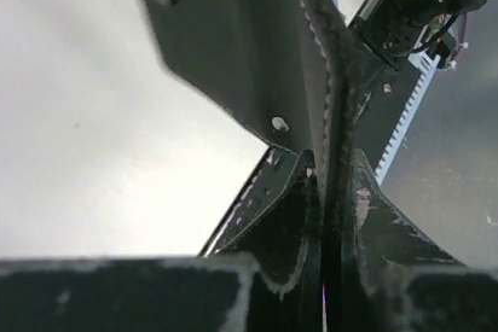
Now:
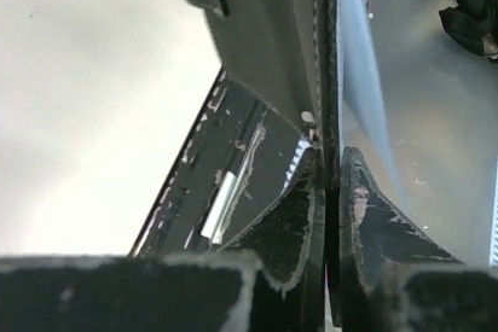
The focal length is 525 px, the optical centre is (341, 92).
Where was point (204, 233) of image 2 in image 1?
hidden
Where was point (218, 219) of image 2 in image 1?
hidden
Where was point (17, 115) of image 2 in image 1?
[125, 91]
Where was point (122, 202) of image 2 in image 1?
[206, 191]
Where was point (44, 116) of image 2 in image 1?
[148, 96]
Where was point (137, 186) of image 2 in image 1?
[221, 178]
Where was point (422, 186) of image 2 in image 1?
[494, 227]
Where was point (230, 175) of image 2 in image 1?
hidden
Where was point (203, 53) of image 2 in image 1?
hidden
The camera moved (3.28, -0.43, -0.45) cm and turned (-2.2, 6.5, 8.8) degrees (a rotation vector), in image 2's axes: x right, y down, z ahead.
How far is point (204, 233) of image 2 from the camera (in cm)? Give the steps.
Match in image 1: hidden, so can't triangulate
Depth by eye ≈ 48.8 cm
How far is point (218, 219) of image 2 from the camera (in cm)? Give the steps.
Match in image 1: hidden, so can't triangulate
Depth by eye ≈ 50.1 cm
